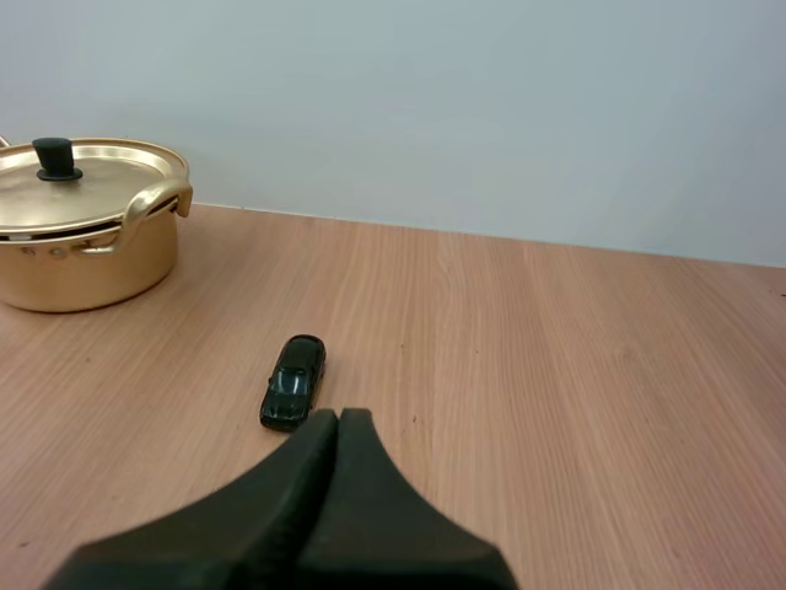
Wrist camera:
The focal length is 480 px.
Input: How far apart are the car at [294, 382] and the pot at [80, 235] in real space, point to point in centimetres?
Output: My estimate is 16.3 cm.
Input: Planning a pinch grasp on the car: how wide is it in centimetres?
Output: 2.8 cm or so.
